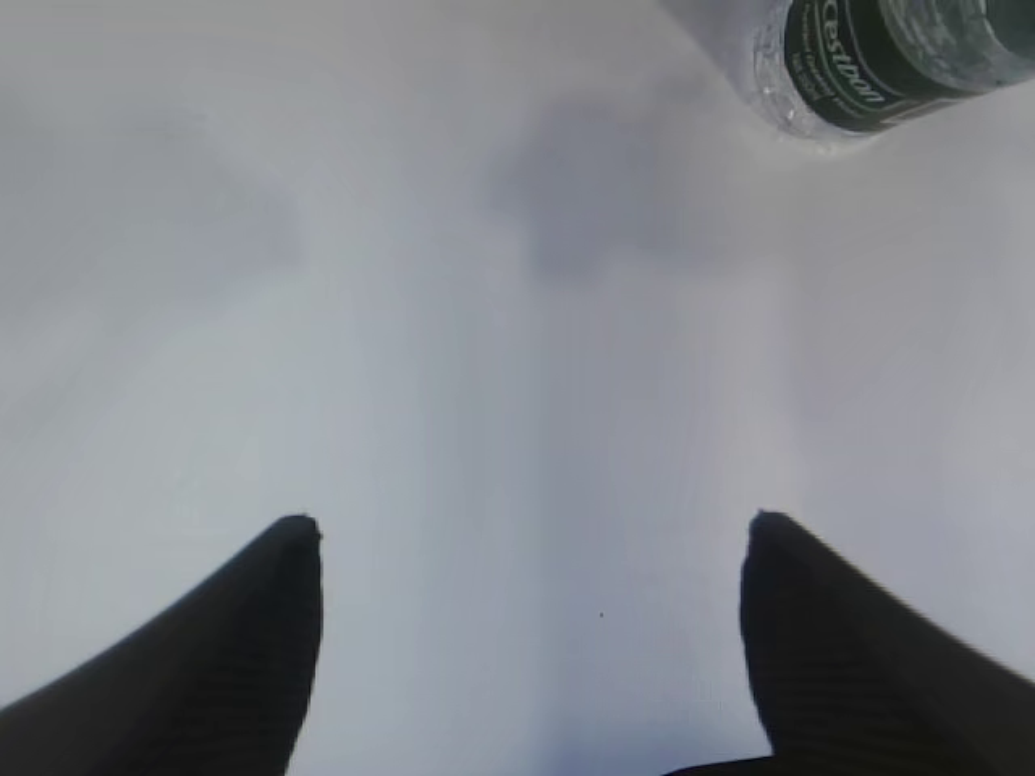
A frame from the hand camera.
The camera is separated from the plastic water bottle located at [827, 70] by 24 centimeters.
